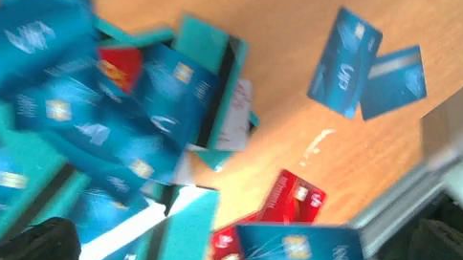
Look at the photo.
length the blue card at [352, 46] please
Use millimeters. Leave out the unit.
85
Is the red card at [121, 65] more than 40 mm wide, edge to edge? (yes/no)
no
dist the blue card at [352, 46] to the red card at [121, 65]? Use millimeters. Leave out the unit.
199
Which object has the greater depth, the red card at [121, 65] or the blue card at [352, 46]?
blue card
